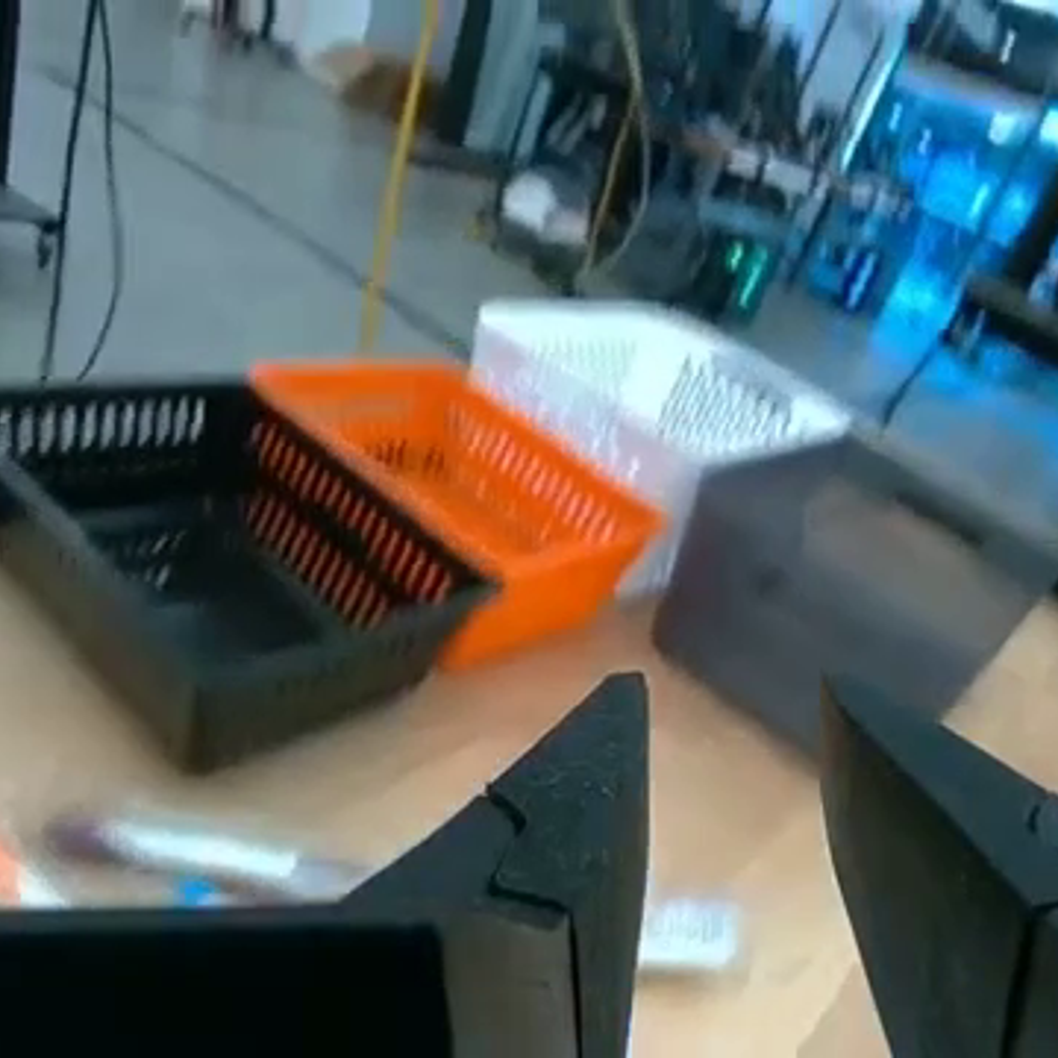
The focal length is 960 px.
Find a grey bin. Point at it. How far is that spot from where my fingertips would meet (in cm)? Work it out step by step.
Where the fingertips would meet: pixel (727, 705), depth ≈ 11.0 cm
Grey bin: pixel (850, 574), depth ≈ 36.5 cm
Forward = object depth - fingertip depth = 36.5 - 11.0 = 25.5 cm
Right of the fingertips ≈ 7.1 cm
Down from the fingertips ≈ -0.5 cm
Distance = sqrt(forward^2 + right^2 + down^2) = sqrt(25.5^2 + 7.1^2 + (-0.5)^2) = 26.5 cm
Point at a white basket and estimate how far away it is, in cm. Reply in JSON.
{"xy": [603, 354], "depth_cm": 56.8}
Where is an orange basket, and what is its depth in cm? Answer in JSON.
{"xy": [486, 474], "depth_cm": 45.5}
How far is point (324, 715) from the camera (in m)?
0.294
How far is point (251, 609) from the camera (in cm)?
34.5
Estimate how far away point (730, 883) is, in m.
0.317
